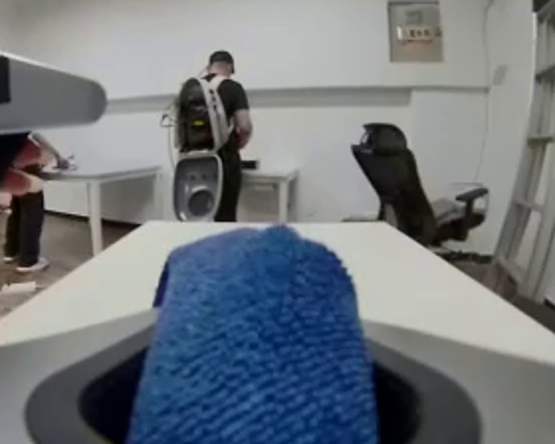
Depth check: is the surface at (54, 260) in front of the surface at (66, 149) from the camera's point of view? Reply YES or NO.
Answer: YES
What's the length of the vector from the surface at (439, 260) to the surface at (443, 66)? Reply in plain English.
Answer: About 2.45 metres, straight-line.
i need the depth for the surface at (26, 52)
Reply in plain English.
Answer: That's 2.97 metres.
Please report the distance between the lens and the surface at (441, 74). Reply in plain English.
Answer: Roughly 2.23 metres.
